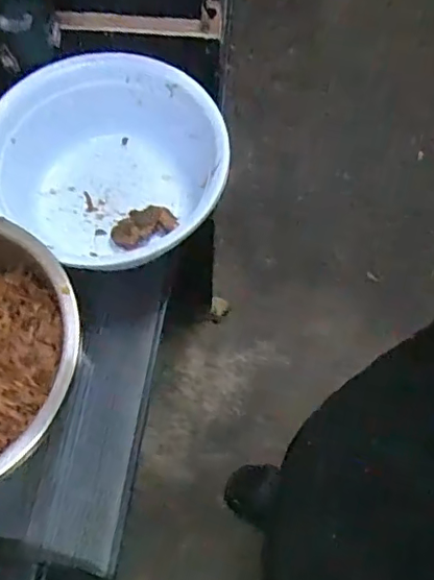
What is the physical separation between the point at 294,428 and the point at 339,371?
0.578 feet

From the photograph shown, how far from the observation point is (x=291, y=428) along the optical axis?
4.278 ft

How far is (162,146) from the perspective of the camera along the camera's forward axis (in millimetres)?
696

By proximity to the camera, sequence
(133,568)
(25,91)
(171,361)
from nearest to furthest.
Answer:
1. (25,91)
2. (133,568)
3. (171,361)

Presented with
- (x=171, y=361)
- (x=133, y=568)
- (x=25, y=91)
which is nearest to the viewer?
(x=25, y=91)

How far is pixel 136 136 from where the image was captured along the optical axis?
27.78 inches

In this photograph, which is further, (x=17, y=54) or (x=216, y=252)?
(x=216, y=252)

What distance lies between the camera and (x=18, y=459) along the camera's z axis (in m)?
0.468

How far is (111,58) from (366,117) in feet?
3.069

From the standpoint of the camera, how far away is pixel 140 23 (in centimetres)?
68.7

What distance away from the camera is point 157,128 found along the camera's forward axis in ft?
2.274

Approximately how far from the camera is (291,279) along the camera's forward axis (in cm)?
142.8

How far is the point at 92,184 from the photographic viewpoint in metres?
0.697

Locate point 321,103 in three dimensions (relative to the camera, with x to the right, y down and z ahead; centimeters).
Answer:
(24.4, -43.2, 141.8)

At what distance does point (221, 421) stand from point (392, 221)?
61.6 cm

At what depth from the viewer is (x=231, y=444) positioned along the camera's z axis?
50.23 inches

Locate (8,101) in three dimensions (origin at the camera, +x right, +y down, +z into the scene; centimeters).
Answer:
(-22.4, -20.2, 63.9)

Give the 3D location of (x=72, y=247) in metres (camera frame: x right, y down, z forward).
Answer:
(-0.164, -0.047, 0.663)

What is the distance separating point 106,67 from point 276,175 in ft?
2.591

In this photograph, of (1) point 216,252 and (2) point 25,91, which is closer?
(2) point 25,91

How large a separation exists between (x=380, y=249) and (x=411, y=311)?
162 mm

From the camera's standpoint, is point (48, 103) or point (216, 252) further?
point (216, 252)

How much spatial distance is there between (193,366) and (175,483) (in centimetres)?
27.6
